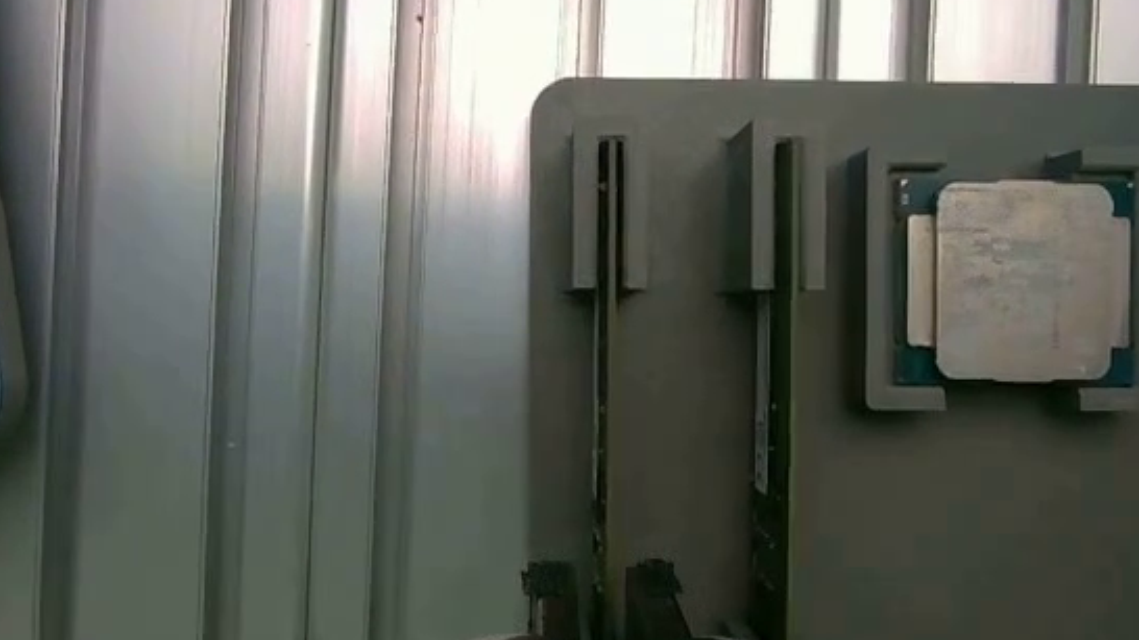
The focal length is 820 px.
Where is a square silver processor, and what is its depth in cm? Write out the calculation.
Pixel: (1031, 253)
Opposite edges: (1032, 182), (1032, 382)
Size in pixels = 382 − 182 = 200 px
Real size ≈ 4.3 cm
Distance from the camera = focal length × real size ÷ size in pixels = 820 × 4.3 ÷ 200 = 17.6 cm
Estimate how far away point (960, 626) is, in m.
0.189
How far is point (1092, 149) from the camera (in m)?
0.179
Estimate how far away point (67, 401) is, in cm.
19.5
